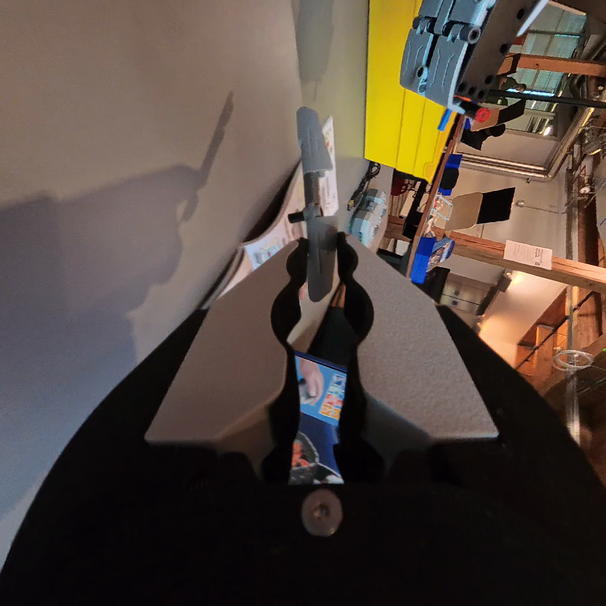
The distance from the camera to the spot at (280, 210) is 30.2 cm.
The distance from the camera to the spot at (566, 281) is 324.1 cm.
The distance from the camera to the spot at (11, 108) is 11.1 cm.
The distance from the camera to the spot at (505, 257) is 332.2 cm.
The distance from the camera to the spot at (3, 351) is 13.9 cm.
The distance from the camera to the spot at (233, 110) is 20.4 cm.
